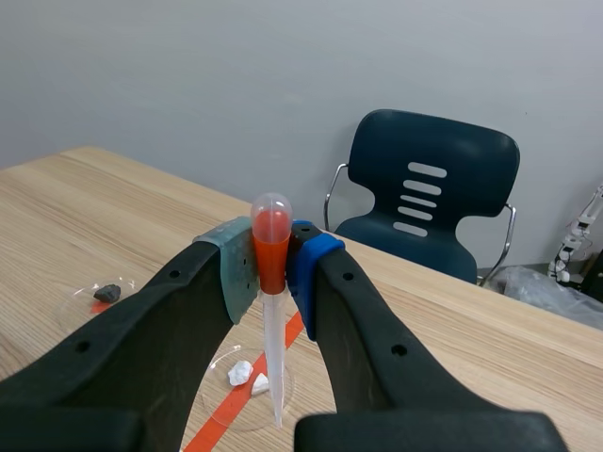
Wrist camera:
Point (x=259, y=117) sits 110 cm from the camera.
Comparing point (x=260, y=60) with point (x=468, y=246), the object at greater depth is point (x=468, y=246).
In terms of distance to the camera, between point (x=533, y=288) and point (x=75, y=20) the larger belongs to point (x=533, y=288).
